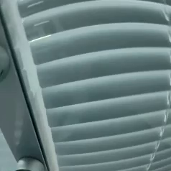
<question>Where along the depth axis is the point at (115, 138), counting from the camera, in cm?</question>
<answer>~12.1 centimeters</answer>
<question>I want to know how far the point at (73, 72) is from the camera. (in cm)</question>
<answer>~9.8 centimeters</answer>
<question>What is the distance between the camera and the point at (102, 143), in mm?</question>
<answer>~121 millimeters</answer>
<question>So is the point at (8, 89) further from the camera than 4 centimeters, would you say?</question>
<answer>yes</answer>
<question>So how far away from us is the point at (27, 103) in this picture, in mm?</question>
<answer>~77 millimeters</answer>
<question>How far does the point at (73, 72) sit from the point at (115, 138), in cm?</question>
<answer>~8.4 centimeters</answer>
